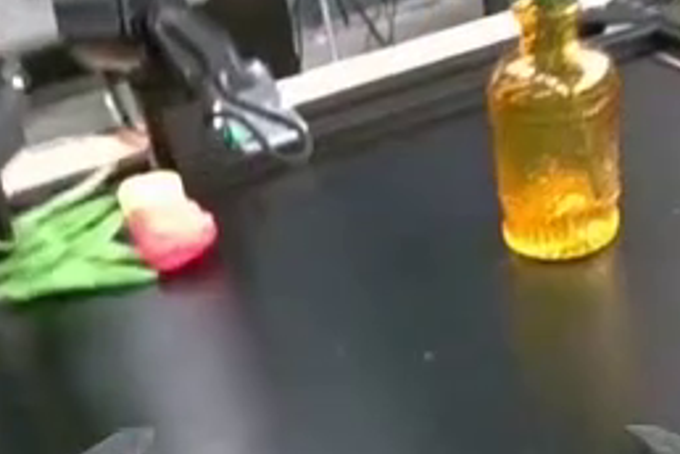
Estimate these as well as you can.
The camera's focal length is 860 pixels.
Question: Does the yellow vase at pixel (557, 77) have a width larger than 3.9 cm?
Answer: Yep.

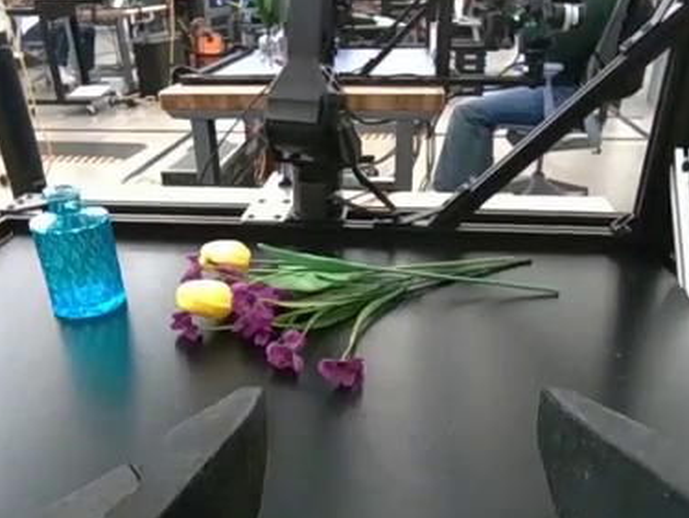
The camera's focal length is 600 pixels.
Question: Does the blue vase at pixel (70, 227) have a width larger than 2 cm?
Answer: Yep.

